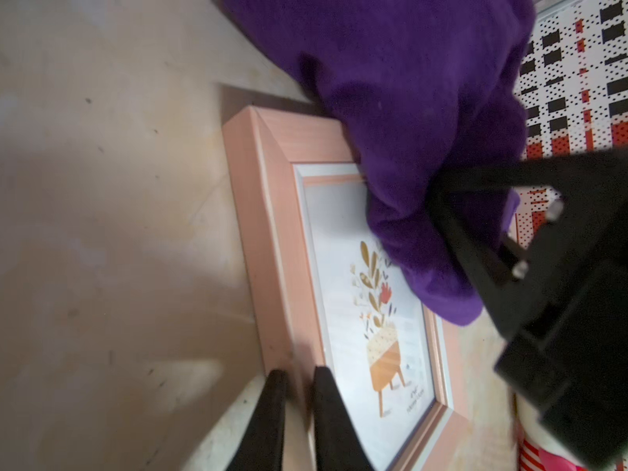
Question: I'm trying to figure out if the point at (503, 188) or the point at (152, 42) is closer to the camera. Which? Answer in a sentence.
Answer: Of the two, the point at (503, 188) and the point at (152, 42), the one nearest the camera is the point at (152, 42).

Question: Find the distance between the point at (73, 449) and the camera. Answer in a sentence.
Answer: The point at (73, 449) sits 2.4 inches from the camera.

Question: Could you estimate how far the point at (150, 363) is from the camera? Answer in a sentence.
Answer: The range from the camera to the point at (150, 363) is 2.9 inches.

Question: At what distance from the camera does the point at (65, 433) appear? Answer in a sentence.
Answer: The distance between the lens and the point at (65, 433) is 2.4 inches.

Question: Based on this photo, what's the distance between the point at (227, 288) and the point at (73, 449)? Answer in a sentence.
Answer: The Euclidean distance from the point at (227, 288) to the point at (73, 449) measures 2.1 inches.

